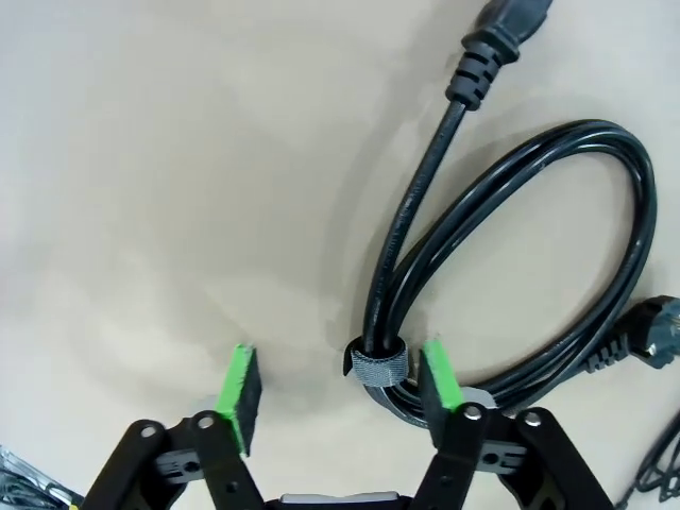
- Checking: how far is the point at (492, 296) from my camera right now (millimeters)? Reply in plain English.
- The point at (492, 296) appears at a camera distance of 150 mm.
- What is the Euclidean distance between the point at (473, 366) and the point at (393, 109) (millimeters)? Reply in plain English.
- As the crow flies, the point at (473, 366) to the point at (393, 109) is 113 mm.
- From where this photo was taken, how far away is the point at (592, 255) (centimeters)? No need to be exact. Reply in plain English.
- The depth of the point at (592, 255) is 15 cm.
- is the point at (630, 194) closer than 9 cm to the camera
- no
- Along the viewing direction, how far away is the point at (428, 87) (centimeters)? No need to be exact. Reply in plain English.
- Along the camera's viewing axis, the point at (428, 87) is 12 cm out.
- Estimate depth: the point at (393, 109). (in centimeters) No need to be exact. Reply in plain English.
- From where the picture was taken, the point at (393, 109) is about 12 cm away.
